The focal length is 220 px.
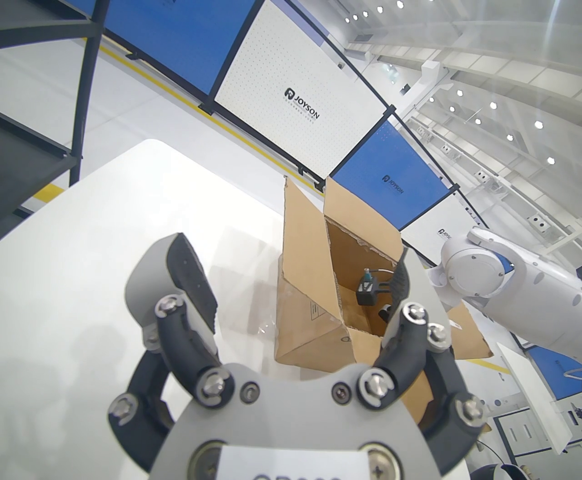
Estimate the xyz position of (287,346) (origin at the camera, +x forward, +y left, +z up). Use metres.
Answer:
(0.342, 0.014, -0.168)

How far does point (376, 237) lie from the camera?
1.767 ft

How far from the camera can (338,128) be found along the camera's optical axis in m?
2.274

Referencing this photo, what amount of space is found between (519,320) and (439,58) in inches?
300.08

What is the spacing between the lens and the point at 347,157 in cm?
248.6

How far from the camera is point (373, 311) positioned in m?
0.584

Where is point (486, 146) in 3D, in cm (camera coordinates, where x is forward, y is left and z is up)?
(558.6, -517.0, 255.9)

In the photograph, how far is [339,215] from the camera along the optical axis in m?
0.477

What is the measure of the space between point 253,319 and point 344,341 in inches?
6.86

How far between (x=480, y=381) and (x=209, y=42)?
4373 millimetres

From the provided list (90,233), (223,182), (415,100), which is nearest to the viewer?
(90,233)

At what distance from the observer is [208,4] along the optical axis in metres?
1.544

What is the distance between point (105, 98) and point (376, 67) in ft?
19.342

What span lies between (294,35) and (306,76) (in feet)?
1.054

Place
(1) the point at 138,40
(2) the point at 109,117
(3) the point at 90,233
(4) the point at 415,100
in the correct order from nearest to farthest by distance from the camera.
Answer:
(3) the point at 90,233 → (2) the point at 109,117 → (1) the point at 138,40 → (4) the point at 415,100

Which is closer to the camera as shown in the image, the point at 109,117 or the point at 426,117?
the point at 109,117

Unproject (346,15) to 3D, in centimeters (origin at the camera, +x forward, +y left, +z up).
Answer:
(482.2, -119.0, 537.5)

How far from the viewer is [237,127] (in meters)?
2.260

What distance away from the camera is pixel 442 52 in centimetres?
511.2

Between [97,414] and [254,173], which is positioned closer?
[97,414]

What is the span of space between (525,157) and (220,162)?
298.06 inches

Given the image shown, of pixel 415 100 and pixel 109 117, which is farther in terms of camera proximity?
pixel 415 100

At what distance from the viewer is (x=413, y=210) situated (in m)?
3.001
